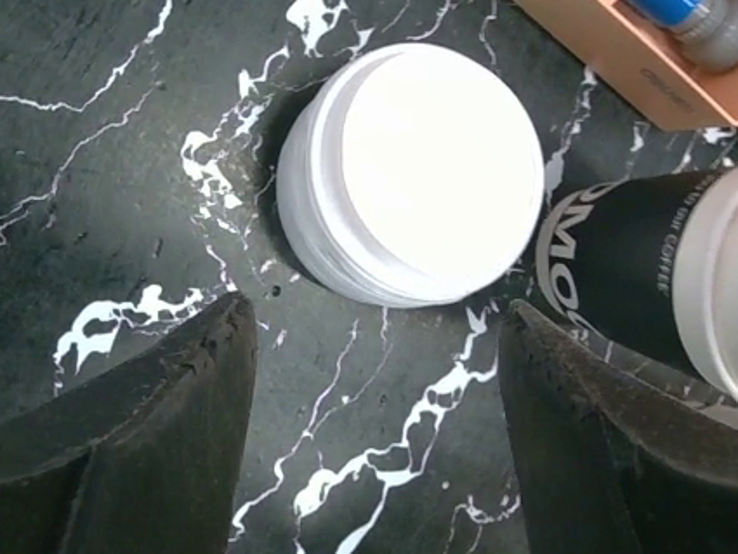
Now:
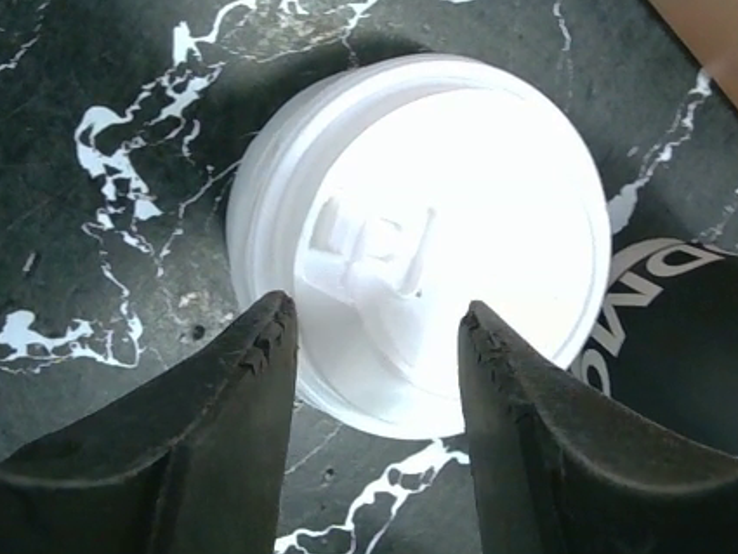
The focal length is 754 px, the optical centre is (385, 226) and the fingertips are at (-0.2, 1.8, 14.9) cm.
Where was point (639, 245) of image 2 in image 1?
[573, 193]
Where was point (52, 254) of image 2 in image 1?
[171, 240]
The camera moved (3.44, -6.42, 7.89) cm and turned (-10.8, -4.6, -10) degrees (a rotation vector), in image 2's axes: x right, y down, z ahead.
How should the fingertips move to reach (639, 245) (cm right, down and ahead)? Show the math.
In image 1: (573, 193)
Lens distortion: small
Without the rotation = (573, 193) rotated by (10.8, 4.6, 10) degrees = (659, 86)
Disparity in y = 86 - 245 = -159 px
Pixels from centre = 86 - 226 = -140 px
Depth = (focal length * move down - pixels from centre * move ahead) / disparity = (754 * (-6.42) - (-140) * 7.89) / (-159) = (-4840.68 - (-1104.6)) / (-159) = -3736.08 / (-159) = 23.5 cm
Right of the camera = (x - centre x) * depth / focal length = (639 - 385) * 23.5 / 754 = 7.9 cm
Down from the camera = (y - centre y) * depth / focal length = (245 - 226) * 23.5 / 754 = 0.6 cm
From the fingertips = (right, down, depth) - fingertips = (7.9, 0.6, 23.5) - (-0.2, 1.8, 14.9) = (8.1, -1.2, 8.6) cm
Between the fingers? no
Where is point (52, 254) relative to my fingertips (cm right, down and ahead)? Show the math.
In image 1: (171, 240)
Lens distortion: small
Without the rotation = (171, 240) rotated by (10.8, 4.6, 10) degrees = (245, 66)
Disparity in x = 245 - 52 = 193 px
Pixels from centre = 245 - 385 = -140 px
Depth = (focal length * move right - pixels from centre * move ahead) / disparity = (754 * 3.44 - (-140) * 7.89) / 193 = (2593.76 - (-1104.6)) / 193 = 3698.36 / 193 = 19.2 cm
Right of the camera = (x - centre x) * depth / focal length = (52 - 385) * 19.2 / 754 = -8.5 cm
Down from the camera = (y - centre y) * depth / focal length = (254 - 226) * 19.2 / 754 = 0.7 cm
From the fingertips = (right, down, depth) - fingertips = (-8.5, 0.7, 19.2) - (-0.2, 1.8, 14.9) = (-8.3, -1.1, 4.3) cm
Between the fingers? no
